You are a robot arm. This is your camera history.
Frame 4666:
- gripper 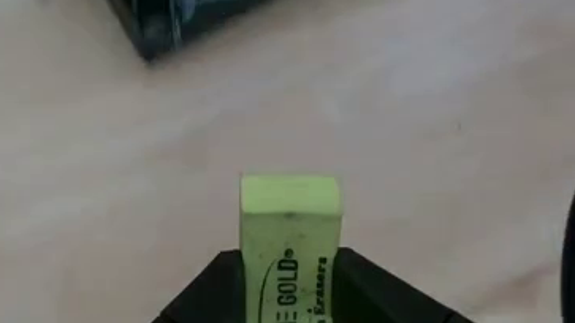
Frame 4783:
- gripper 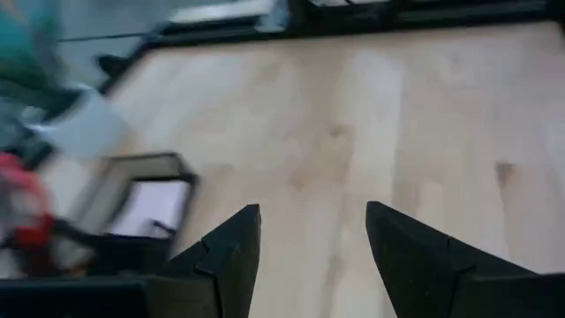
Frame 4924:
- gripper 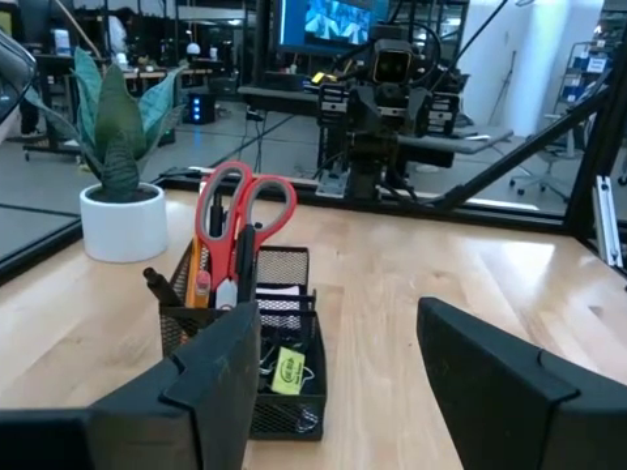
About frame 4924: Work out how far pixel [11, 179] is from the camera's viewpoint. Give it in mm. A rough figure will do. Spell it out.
three thousand four hundred thirty-eight millimetres
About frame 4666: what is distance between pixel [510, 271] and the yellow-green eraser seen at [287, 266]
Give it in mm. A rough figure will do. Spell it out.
one hundred seventy-seven millimetres
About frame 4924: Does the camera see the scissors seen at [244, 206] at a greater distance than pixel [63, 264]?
no
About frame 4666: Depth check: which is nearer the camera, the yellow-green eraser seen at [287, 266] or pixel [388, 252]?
the yellow-green eraser seen at [287, 266]
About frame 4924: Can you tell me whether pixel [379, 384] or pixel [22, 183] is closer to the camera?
pixel [379, 384]
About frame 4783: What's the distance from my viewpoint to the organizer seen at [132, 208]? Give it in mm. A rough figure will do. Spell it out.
three hundred fifty-three millimetres
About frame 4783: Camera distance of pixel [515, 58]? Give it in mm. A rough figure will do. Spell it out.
three hundred fifty-six millimetres
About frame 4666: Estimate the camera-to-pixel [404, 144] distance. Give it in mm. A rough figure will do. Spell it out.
two hundred thirty-five millimetres
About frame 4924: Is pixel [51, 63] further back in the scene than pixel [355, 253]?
yes
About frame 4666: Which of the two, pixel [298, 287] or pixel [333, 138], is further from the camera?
pixel [333, 138]
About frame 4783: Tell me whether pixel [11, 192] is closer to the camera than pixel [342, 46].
yes
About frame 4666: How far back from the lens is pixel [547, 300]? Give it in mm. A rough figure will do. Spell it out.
two hundred thirty-nine millimetres
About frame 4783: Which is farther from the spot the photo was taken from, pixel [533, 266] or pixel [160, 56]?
pixel [160, 56]
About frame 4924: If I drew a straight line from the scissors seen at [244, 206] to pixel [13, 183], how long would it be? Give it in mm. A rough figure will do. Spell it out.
three thousand nine hundred thirty-two millimetres
